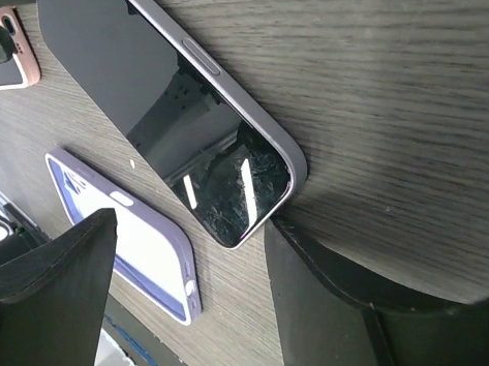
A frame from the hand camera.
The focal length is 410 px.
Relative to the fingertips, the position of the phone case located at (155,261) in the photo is lower.
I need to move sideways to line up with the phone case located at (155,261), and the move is 2.3 cm left.
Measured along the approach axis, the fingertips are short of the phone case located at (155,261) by 3.9 cm.
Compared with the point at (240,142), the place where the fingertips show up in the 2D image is lower.
